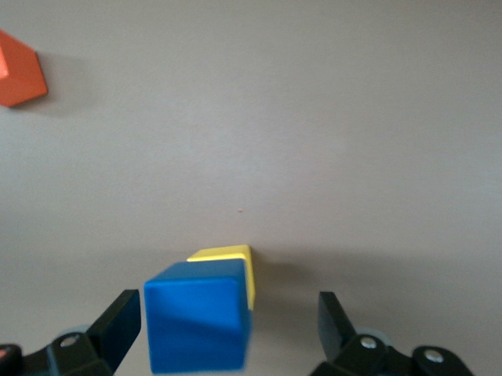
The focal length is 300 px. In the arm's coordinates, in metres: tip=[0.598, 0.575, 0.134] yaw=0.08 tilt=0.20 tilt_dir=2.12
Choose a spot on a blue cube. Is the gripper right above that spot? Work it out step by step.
Blue cube: at (198, 326)
Going straight down, the gripper lands at: (233, 299)
Error right in the picture ≈ -0.016 m
Error up in the picture ≈ -0.010 m
Picture right, in the arm's axes = (cos(yaw), sin(yaw)) = (cos(0.08), sin(0.08)) = (0.997, 0.080)
Picture up, in the arm's axes = (-sin(yaw), cos(yaw)) = (-0.080, 0.997)
Move = error right × picture right + error up × picture up = -0.016 × (0.997, 0.080) + (-0.010) × (-0.080, 0.997) = (-0.015, -0.011) m
Goal = tip + move = (0.598, 0.575) + (-0.015, -0.011) = (0.583, 0.564) m
Distance to move = √((-0.015)² + (-0.011)²) = 0.019 m
Lined up (within 0.02 m)? 0.019 < 0.02, so yes
